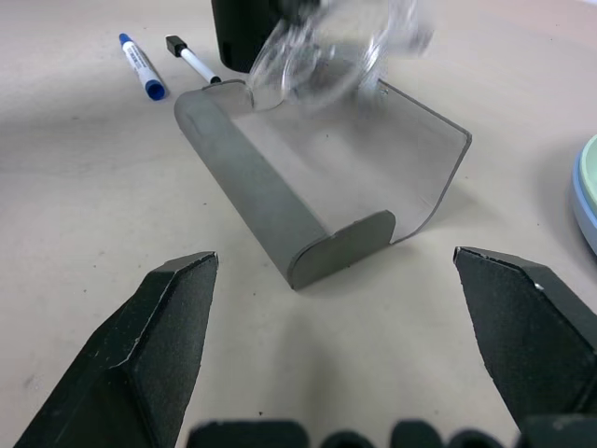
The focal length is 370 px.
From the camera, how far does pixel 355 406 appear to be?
129 millimetres

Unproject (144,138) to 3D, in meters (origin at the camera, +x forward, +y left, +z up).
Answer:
(0.236, 0.096, 0.054)

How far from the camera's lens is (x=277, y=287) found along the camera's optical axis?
0.536ft

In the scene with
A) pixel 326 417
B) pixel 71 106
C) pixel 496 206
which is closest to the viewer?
pixel 326 417

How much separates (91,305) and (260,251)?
76 mm

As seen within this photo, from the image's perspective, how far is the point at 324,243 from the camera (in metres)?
0.15

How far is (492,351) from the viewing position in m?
0.08

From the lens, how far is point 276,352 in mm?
142

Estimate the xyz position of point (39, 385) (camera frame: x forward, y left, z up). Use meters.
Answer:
(0.132, 0.092, -0.059)

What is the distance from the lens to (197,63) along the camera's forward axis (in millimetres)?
289

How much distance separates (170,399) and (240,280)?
9.5 centimetres

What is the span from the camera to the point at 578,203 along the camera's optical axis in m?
0.18

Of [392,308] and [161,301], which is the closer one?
[161,301]

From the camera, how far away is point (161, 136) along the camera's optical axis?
23.9 centimetres

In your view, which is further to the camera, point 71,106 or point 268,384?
point 71,106

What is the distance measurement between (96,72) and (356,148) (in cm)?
22.5

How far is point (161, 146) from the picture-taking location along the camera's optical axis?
0.760ft

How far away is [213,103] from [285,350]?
0.15 metres

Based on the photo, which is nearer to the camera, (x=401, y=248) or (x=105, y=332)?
(x=105, y=332)

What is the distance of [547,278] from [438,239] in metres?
0.11

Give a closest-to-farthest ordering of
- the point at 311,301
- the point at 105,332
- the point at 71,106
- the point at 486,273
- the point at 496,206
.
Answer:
the point at 105,332, the point at 486,273, the point at 311,301, the point at 496,206, the point at 71,106

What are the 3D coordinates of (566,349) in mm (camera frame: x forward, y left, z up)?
(62, -47, -22)

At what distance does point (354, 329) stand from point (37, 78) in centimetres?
30.6
